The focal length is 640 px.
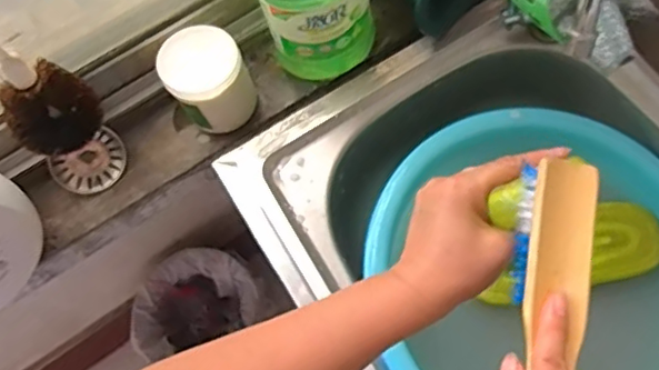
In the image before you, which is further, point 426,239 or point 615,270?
point 615,270

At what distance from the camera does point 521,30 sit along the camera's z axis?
0.70m

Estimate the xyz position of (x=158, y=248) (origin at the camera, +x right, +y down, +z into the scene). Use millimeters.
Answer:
(-294, 106, 1163)

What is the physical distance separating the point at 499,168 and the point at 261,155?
32.9 centimetres

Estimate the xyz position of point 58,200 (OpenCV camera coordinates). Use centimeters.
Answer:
(-29.0, 1.4, 72.4)

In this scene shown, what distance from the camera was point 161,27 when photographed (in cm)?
68.1

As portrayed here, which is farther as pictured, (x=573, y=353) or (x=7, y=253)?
(x=7, y=253)

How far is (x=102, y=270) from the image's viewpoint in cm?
112.3

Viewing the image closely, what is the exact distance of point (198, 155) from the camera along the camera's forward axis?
73.6 centimetres

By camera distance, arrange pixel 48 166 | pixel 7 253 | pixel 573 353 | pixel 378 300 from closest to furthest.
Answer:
pixel 573 353 < pixel 378 300 < pixel 7 253 < pixel 48 166

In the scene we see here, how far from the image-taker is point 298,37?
2.160ft

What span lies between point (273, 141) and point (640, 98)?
402 mm

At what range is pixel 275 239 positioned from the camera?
0.70 meters

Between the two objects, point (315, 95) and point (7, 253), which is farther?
point (315, 95)

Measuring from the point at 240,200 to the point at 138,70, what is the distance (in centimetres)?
17.8

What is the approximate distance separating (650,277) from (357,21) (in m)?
0.42

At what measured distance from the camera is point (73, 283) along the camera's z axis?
43.52 inches

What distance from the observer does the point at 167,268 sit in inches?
46.02

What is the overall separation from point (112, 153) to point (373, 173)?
296 millimetres

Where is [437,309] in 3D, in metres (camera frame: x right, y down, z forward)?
(0.070, 0.079, 0.417)

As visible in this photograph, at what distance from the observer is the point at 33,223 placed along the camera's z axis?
656 mm

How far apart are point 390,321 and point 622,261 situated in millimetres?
388

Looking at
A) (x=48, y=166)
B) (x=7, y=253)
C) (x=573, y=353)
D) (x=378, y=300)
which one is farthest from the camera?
(x=48, y=166)
